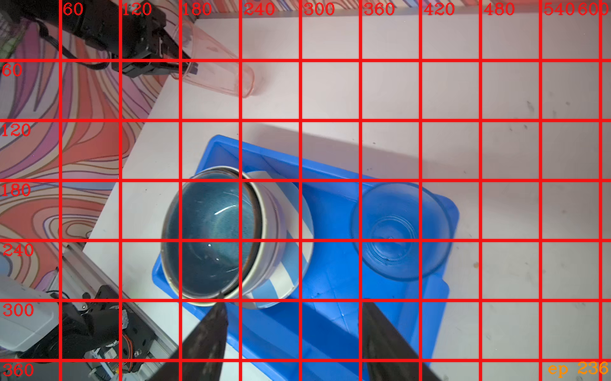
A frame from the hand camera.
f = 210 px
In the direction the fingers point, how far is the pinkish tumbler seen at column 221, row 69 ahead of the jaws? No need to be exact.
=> Projected onto the approach axis, the distance from the fingertips to the pinkish tumbler seen at column 221, row 69 comes to 40 centimetres.
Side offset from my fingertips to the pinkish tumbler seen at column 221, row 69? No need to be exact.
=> For the fingers to line up with the pinkish tumbler seen at column 221, row 69, the hand should shift 13 centimetres to the left.
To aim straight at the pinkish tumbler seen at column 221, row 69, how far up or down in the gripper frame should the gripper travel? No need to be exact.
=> In the gripper frame, the vertical correction needed to align with the pinkish tumbler seen at column 221, row 69 is 10 centimetres up.
